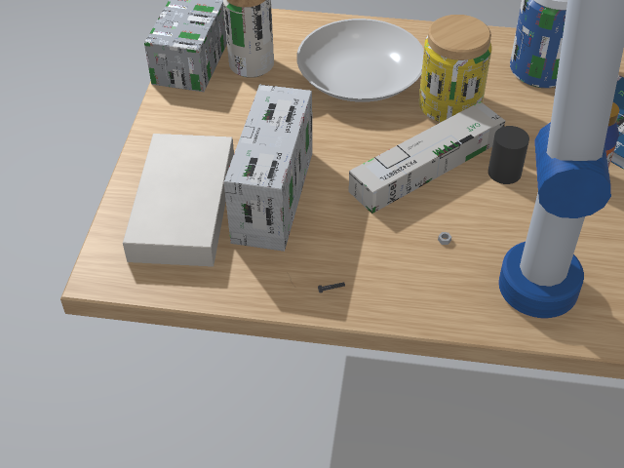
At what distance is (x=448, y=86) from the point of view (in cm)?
110.8

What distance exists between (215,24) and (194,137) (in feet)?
0.631

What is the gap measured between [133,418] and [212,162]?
0.679m

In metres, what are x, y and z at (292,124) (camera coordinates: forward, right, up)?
(1.014, -0.022, 0.120)

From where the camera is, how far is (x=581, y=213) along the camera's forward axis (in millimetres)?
844

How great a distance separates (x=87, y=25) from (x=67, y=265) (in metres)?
0.793

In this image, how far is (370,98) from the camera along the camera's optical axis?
114.3 centimetres

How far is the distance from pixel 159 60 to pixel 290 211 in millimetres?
306

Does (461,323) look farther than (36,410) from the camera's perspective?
No

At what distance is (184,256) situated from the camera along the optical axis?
998mm

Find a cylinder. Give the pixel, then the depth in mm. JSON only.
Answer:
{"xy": [508, 154], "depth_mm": 1053}

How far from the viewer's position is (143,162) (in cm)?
111.8

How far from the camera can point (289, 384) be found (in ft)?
5.341

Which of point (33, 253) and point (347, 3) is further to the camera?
point (347, 3)

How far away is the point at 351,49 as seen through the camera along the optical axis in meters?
1.251

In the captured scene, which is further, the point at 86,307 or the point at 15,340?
the point at 15,340

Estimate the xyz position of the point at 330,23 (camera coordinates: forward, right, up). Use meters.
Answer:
(1.245, 0.024, 0.282)

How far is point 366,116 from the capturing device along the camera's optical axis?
3.839 feet
